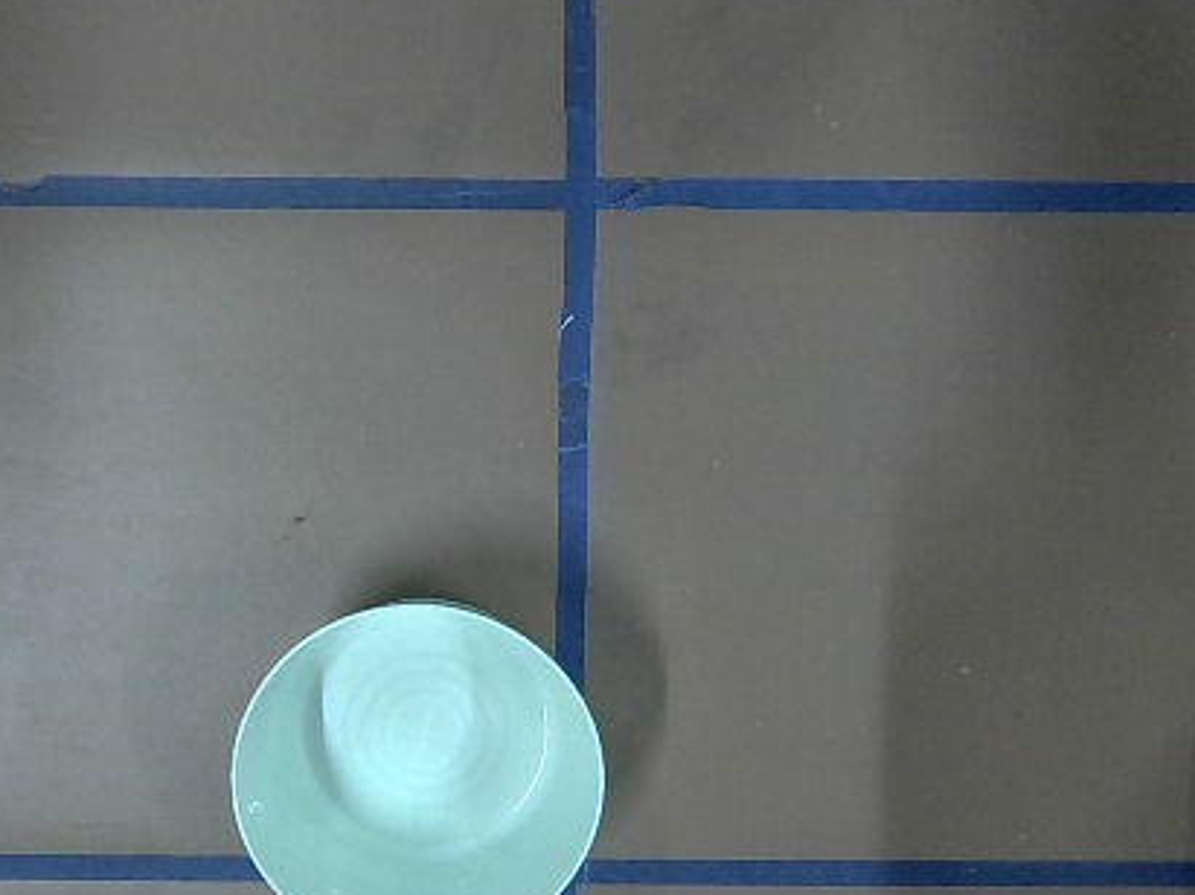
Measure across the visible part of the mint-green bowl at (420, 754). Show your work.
Actual size ≈ 12.1 cm
Edges: (234, 777), (603, 777)
Size in pixels = 603 − 234 = 369 px
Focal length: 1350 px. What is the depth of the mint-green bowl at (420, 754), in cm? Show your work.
Depth = focal length × actual size / size in pixels = 1350 × 12.1 / 369 = 44.3 cm
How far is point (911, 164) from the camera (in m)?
0.438
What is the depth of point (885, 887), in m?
0.487
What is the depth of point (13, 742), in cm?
47.6
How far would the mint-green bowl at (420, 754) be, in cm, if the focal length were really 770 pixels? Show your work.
Depth = focal length × actual size / size in pixels = 770 × 12.1 / 369 = 25.2 cm
